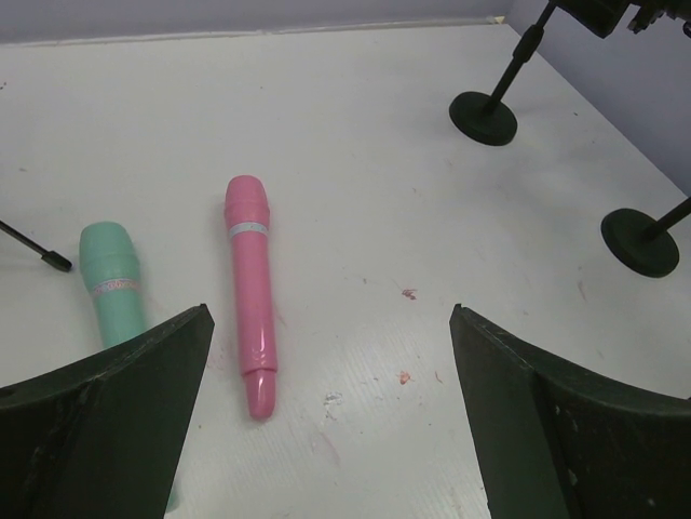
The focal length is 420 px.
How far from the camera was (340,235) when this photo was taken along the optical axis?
47.1cm

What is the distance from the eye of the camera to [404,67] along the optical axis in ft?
2.249

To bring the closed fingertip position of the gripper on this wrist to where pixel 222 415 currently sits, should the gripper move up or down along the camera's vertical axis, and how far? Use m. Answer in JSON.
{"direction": "down", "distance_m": 0.104}

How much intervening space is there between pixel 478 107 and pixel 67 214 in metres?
0.564

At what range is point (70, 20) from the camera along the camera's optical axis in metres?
0.524

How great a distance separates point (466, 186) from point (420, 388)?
0.961ft

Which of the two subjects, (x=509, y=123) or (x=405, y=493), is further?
(x=509, y=123)

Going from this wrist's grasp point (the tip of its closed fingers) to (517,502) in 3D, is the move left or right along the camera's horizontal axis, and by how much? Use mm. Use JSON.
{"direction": "right", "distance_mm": 44}

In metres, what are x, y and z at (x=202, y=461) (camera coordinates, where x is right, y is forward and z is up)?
(-0.112, 0.322, -0.150)

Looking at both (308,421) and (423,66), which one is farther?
(423,66)

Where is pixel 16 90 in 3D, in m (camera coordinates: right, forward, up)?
(-0.372, 0.469, 0.195)

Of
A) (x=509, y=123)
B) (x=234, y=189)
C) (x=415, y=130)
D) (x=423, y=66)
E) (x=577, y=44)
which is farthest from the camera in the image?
(x=577, y=44)

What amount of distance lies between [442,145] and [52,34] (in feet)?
1.720

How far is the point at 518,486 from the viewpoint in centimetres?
9.3

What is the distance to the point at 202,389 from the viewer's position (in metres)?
0.350

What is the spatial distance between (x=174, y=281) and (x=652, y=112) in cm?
81.8

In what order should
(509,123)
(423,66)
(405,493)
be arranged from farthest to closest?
(423,66) > (509,123) > (405,493)

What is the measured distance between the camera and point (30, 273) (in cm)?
36.6

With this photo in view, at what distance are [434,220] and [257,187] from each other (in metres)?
0.218

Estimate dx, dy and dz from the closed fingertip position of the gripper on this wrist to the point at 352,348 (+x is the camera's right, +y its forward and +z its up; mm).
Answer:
(10, 253, -61)

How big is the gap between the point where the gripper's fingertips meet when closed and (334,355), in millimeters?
254

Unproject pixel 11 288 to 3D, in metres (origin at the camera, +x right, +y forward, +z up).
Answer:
(-0.286, 0.355, -0.020)

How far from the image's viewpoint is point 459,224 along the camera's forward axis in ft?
1.722

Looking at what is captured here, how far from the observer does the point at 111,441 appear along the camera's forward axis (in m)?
0.086

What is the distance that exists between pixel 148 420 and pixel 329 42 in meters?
0.693

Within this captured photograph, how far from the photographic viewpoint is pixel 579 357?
1.510ft

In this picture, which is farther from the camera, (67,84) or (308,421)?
(67,84)
